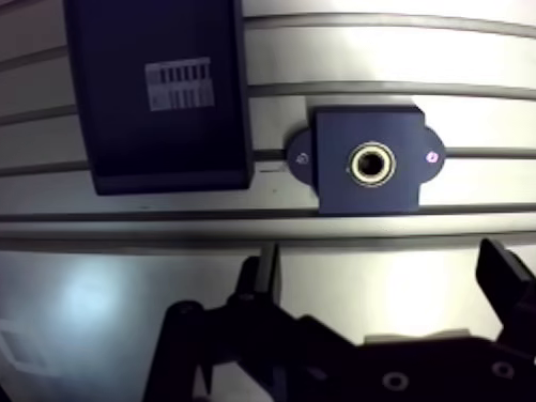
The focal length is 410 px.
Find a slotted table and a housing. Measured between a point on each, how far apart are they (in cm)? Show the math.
Slotted table: pixel (520, 117), depth: about 28.9 cm
Housing: pixel (395, 129), depth: about 27.2 cm
Offset across the image: about 11.0 cm
Depth offset = 28.9 - 27.2 = 1.7 cm
Distance = sqrt(offset across the image^2 + depth offset^2) = sqrt(11.0^2 + 1.7^2) = 11.1 cm
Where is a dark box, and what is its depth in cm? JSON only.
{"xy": [157, 139], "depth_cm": 29.5}
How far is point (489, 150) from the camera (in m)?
0.307
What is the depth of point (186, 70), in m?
0.272
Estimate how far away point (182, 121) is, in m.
0.289
